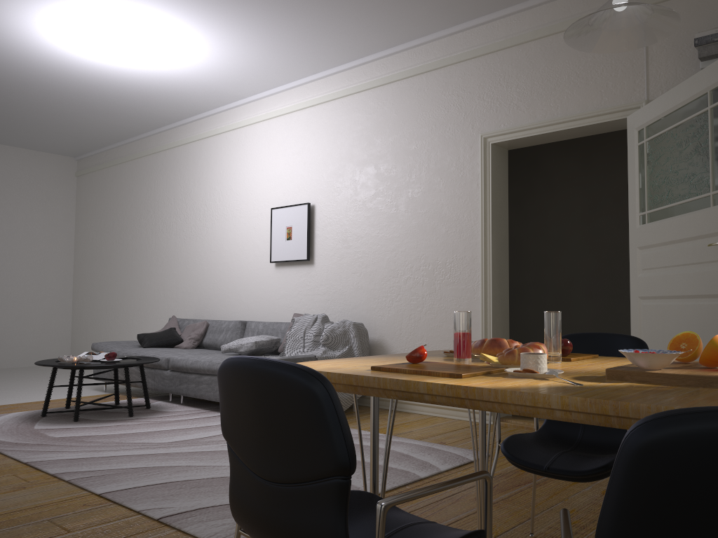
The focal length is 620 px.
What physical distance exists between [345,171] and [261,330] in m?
1.76

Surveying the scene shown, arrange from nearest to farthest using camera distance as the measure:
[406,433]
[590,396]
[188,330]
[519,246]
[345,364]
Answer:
1. [590,396]
2. [345,364]
3. [406,433]
4. [188,330]
5. [519,246]

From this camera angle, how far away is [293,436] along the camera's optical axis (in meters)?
1.06

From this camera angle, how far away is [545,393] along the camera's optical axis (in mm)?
1102

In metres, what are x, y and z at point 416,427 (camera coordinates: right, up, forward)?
(0.24, -1.17, 4.61)

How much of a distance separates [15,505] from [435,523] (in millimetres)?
2288

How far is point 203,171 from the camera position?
294 inches

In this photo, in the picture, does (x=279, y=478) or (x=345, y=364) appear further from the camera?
(x=345, y=364)

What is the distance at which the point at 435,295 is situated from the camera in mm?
5158

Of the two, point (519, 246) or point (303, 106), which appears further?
point (519, 246)

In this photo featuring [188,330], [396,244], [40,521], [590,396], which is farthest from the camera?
[188,330]

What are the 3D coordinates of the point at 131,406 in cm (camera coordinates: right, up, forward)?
(-200, -109, 494)

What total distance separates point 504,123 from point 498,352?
3.43 meters

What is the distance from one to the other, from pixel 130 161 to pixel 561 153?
19.2 ft

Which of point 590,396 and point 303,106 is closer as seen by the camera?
point 590,396

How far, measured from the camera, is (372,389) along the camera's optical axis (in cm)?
137

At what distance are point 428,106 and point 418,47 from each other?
555mm

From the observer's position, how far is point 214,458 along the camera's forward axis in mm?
3603

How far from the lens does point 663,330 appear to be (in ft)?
12.0

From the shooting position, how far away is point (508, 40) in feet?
15.7

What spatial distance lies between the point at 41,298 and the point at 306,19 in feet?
21.9

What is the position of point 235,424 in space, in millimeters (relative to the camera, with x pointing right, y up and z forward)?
(-285, -299, 1198)

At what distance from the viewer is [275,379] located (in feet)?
3.48
